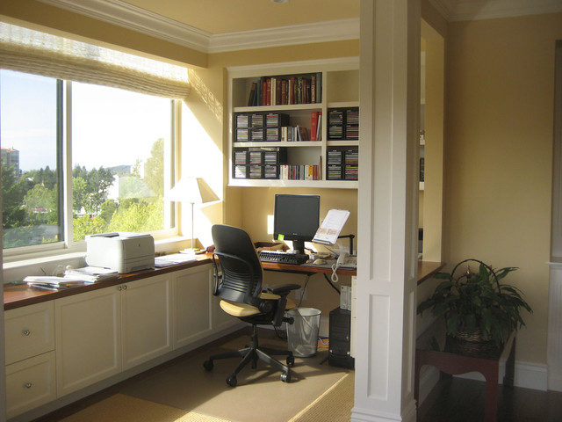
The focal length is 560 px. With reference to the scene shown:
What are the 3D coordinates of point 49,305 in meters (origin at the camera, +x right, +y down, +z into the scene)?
(-1.32, 0.54, 3.18)

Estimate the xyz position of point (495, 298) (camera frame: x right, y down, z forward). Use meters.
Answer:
(1.30, 0.53, 3.36)

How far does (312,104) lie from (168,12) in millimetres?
1315

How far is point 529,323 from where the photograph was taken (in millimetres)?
3883

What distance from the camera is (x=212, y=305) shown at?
4.62 m

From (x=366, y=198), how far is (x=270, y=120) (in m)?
1.98

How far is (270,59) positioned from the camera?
468 cm

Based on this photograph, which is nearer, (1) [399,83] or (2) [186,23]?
(1) [399,83]

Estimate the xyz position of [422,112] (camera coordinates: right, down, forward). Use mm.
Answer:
(1109, -766, 4355)

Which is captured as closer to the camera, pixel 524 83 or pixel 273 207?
pixel 524 83

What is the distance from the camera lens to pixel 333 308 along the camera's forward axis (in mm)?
4867

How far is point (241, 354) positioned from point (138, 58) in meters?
2.45

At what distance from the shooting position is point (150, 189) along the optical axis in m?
4.79

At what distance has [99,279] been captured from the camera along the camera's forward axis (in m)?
3.52

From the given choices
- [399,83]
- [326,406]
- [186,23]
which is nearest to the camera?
[399,83]

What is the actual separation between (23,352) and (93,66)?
207 centimetres

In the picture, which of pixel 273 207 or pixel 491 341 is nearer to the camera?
pixel 491 341

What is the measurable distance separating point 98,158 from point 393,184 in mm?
2380

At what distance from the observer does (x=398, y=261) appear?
9.61 ft

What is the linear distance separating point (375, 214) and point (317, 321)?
64.8 inches

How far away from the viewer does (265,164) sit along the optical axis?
477 cm

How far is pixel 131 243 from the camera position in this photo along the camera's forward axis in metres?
3.83

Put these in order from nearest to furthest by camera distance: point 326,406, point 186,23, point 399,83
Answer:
point 399,83 → point 326,406 → point 186,23
